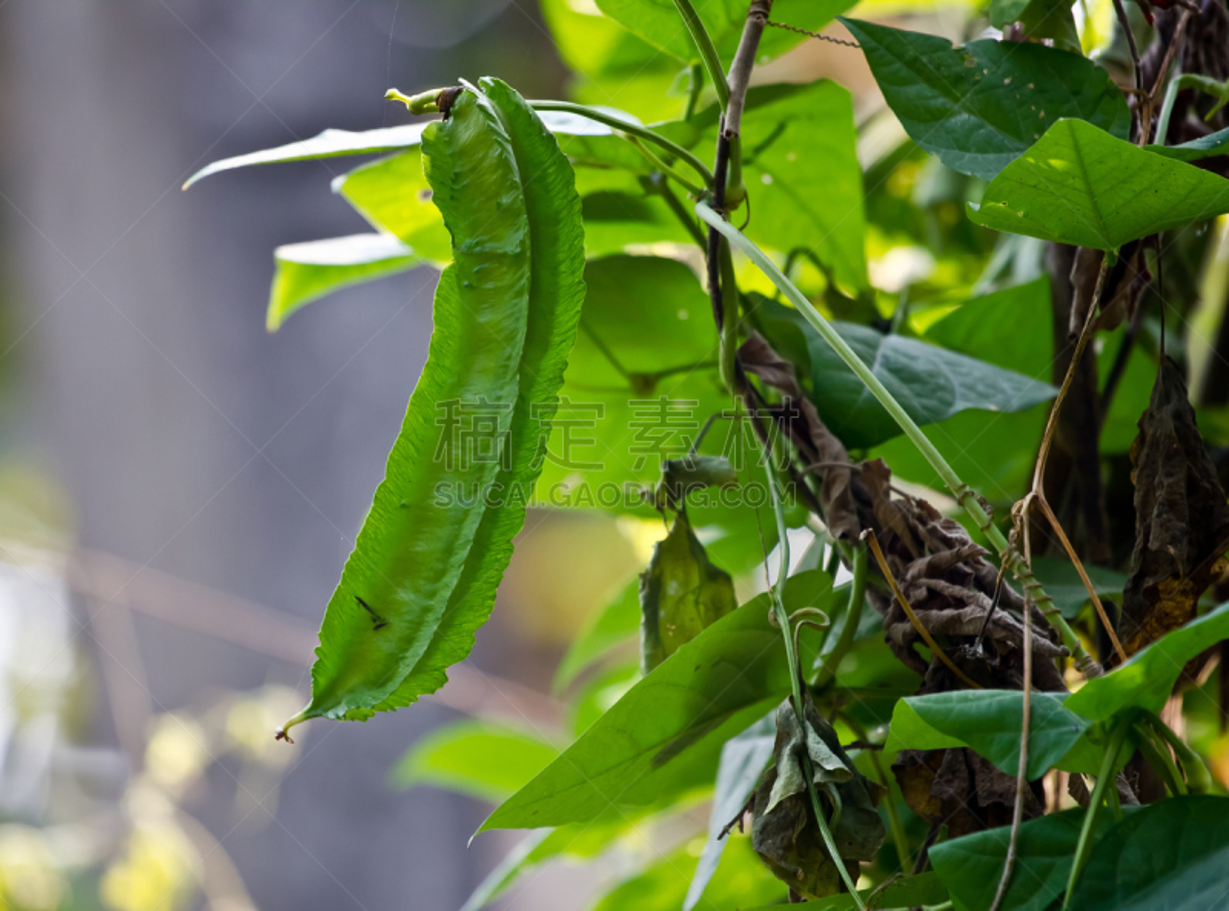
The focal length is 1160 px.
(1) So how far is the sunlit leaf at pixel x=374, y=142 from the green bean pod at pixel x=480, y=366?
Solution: The 3D distance between the sunlit leaf at pixel x=374, y=142 and the green bean pod at pixel x=480, y=366 comes to 0.079 meters.
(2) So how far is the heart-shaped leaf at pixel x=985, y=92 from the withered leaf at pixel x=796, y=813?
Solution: The 3D distance between the heart-shaped leaf at pixel x=985, y=92 and the withered leaf at pixel x=796, y=813 comes to 0.194 meters.
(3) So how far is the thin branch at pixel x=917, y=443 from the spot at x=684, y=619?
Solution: The 3D distance between the thin branch at pixel x=917, y=443 and the spot at x=684, y=619 comes to 0.089 meters.
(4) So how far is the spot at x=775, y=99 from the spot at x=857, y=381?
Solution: The 3D distance between the spot at x=775, y=99 and the spot at x=857, y=381 comes to 0.101 meters.
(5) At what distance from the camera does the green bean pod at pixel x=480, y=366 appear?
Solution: From the lens, the green bean pod at pixel x=480, y=366 is about 0.277 meters away.
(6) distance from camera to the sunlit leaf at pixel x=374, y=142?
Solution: The sunlit leaf at pixel x=374, y=142 is at a depth of 0.311 meters.
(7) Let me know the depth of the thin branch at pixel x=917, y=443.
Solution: The distance from the camera to the thin branch at pixel x=917, y=443 is 0.273 meters.
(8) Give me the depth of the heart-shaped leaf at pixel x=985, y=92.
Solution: In this image, the depth of the heart-shaped leaf at pixel x=985, y=92 is roughly 0.311 meters.
